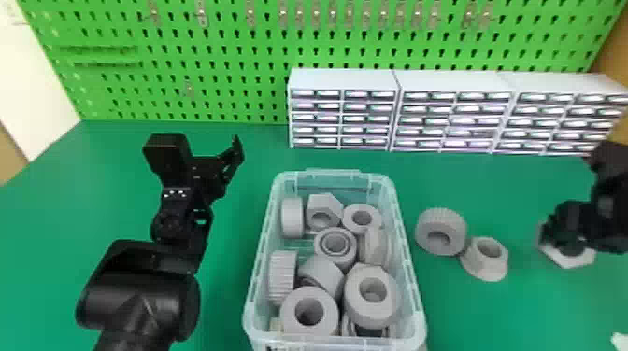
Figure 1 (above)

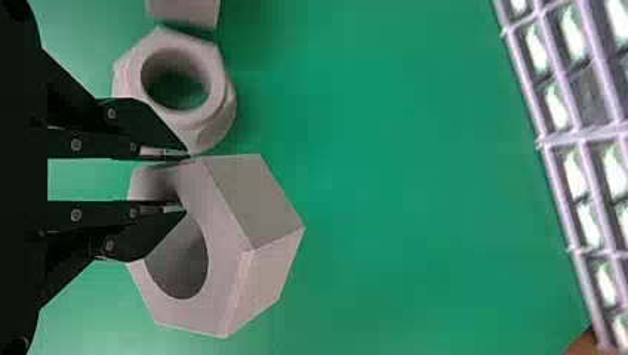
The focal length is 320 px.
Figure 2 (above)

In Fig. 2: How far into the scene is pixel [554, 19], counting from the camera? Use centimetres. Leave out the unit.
38.6

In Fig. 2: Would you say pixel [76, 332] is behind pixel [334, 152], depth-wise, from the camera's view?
nope

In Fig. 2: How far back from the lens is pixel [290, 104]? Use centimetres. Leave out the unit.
32.6

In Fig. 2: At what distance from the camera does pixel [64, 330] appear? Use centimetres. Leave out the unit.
25.2

